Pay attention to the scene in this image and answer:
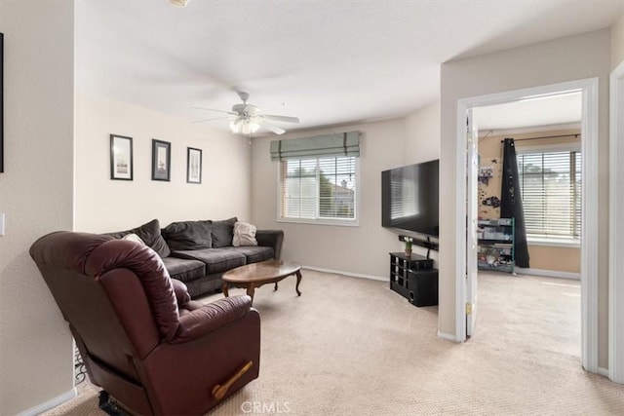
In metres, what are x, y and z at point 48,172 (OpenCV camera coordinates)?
(-1.51, -0.20, 1.67)

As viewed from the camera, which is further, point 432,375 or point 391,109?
point 391,109

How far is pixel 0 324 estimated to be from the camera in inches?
59.2

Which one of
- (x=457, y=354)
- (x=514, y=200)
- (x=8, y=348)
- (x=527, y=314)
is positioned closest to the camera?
(x=8, y=348)

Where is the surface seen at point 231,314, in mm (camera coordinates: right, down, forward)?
(-460, 607, 1667)

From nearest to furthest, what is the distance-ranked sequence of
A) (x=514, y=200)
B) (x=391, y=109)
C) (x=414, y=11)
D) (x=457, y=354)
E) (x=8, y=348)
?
(x=8, y=348) < (x=414, y=11) < (x=457, y=354) < (x=391, y=109) < (x=514, y=200)

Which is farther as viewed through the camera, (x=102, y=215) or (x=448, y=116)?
(x=102, y=215)

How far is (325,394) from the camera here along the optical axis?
6.03 feet

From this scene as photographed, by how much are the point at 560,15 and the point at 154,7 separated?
102 inches

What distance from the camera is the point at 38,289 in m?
1.64

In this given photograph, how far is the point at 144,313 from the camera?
128cm

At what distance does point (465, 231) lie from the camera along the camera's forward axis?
2.49 m

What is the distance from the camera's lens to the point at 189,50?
2357mm

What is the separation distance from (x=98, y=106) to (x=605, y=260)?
5.03 m

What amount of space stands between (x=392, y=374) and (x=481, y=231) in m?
3.94

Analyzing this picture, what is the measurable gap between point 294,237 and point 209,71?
126 inches

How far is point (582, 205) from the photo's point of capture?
83.3 inches

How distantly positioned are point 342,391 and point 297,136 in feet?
13.7

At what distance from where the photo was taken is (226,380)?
5.48ft

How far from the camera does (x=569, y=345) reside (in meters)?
2.50

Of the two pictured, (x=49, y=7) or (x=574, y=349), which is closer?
(x=49, y=7)

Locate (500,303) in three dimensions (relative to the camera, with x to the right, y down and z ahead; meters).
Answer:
(2.29, 1.16, 3.54)

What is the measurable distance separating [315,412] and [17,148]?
7.17 feet
